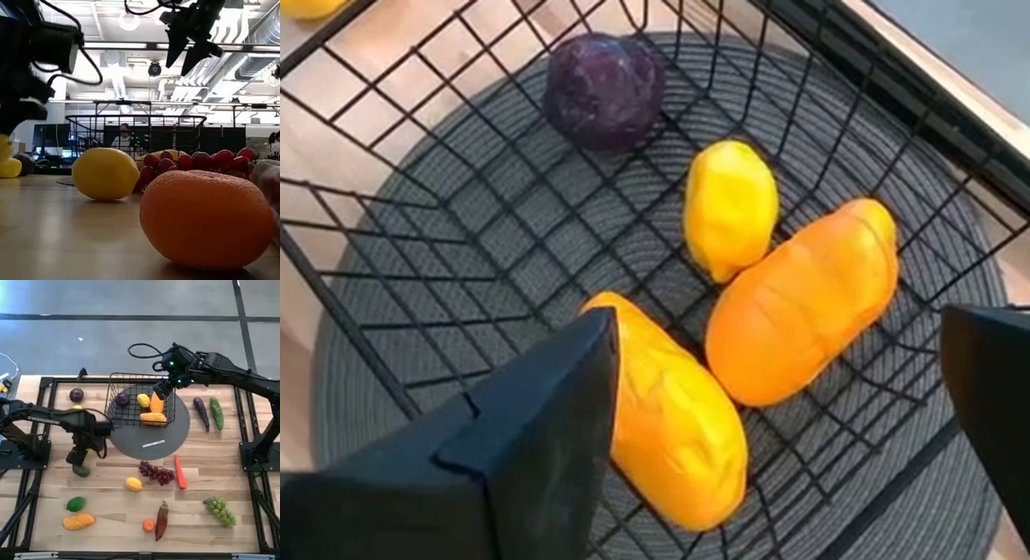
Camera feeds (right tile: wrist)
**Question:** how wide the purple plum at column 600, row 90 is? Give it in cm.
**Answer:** 6.0

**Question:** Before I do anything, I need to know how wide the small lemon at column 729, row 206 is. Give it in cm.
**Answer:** 4.7

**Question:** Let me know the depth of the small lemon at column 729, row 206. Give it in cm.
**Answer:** 32.3

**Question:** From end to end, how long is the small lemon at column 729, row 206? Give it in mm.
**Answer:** 69

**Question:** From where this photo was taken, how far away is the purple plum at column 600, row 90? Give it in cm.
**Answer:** 34.2

